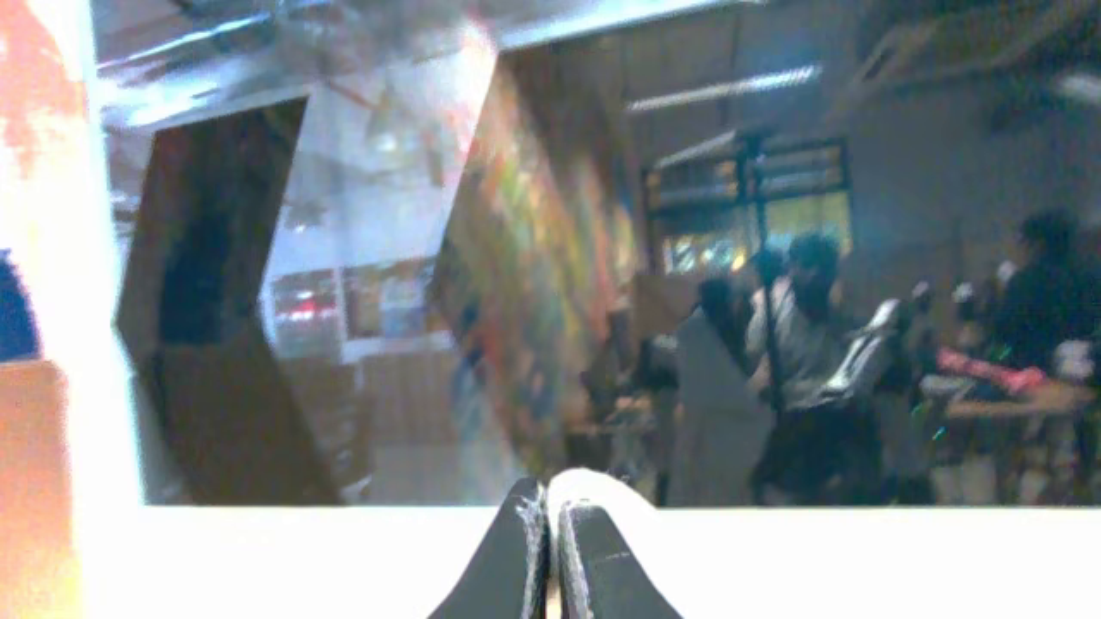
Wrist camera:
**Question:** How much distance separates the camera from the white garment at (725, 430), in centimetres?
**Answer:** 47.4 centimetres.

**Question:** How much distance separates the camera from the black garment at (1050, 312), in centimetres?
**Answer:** 40.6 centimetres.

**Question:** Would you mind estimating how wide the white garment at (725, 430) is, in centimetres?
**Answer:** 7.0 centimetres.

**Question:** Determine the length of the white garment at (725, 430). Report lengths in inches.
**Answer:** 5.3 inches.

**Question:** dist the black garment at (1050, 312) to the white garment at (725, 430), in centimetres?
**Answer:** 25.1 centimetres.

